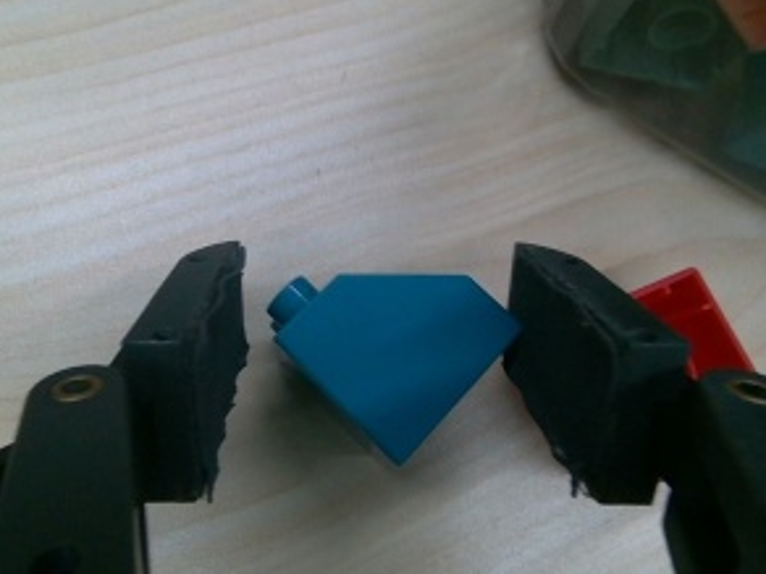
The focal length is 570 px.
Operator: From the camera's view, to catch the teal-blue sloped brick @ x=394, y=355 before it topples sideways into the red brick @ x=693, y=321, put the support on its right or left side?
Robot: right
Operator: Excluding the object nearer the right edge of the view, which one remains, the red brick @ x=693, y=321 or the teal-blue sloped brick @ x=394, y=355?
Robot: the teal-blue sloped brick
